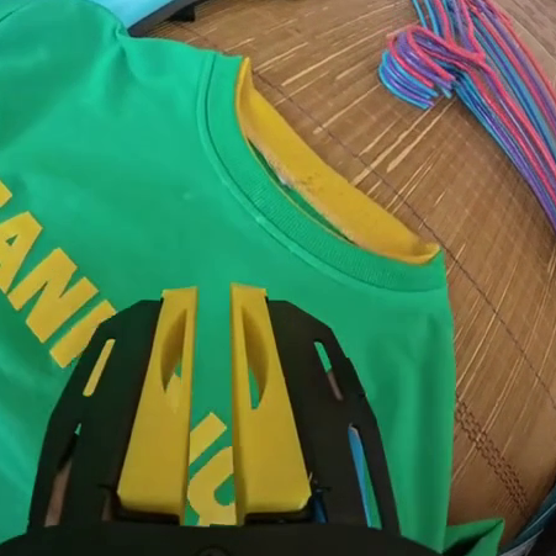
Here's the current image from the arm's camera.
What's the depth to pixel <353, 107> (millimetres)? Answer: Its depth is about 324 mm.
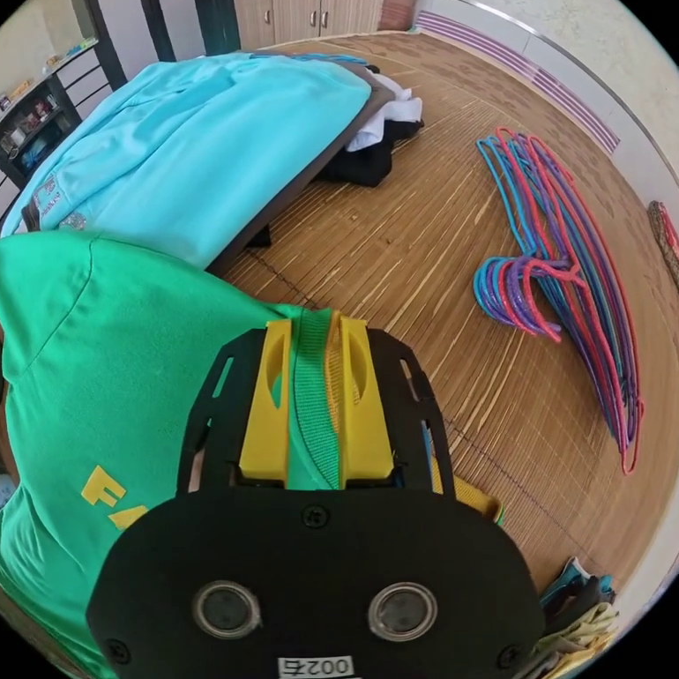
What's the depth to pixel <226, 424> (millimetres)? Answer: Its depth is about 68 mm.
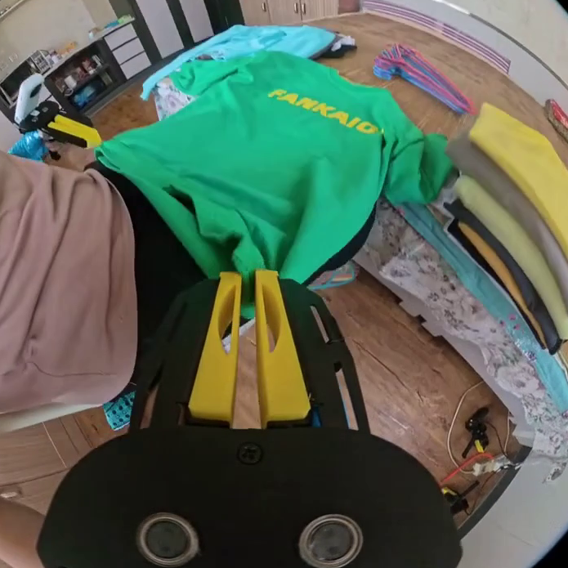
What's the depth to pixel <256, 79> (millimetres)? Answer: Its depth is about 477 mm.
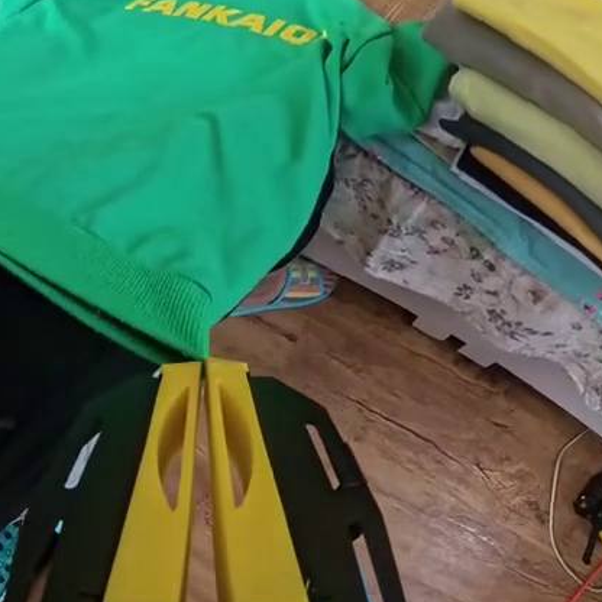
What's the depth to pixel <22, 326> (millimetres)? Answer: Its depth is about 253 mm.
